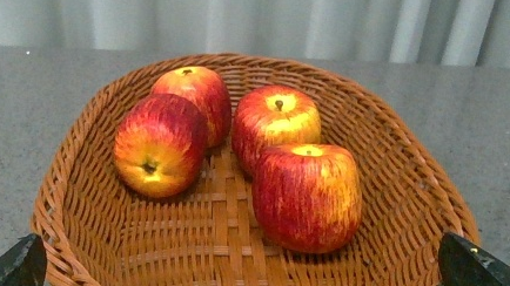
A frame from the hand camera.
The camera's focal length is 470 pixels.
the apple at 160,138 physical width:
0.06 m
